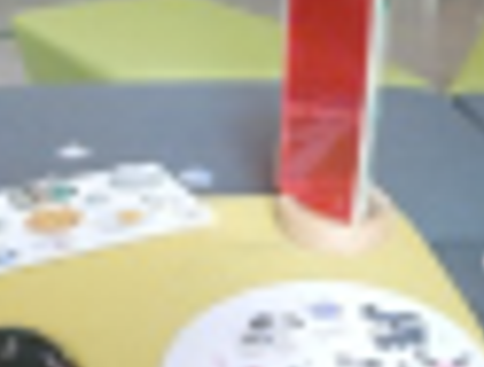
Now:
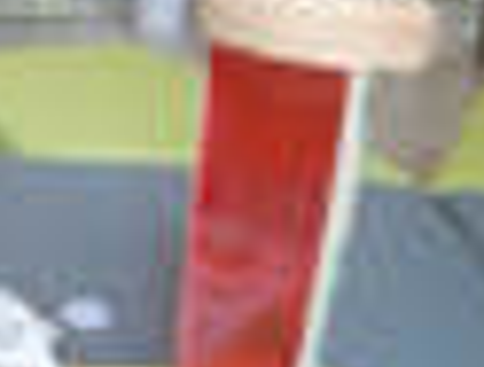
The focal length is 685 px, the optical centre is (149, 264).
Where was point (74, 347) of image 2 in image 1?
[197, 188]
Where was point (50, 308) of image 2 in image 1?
[174, 168]
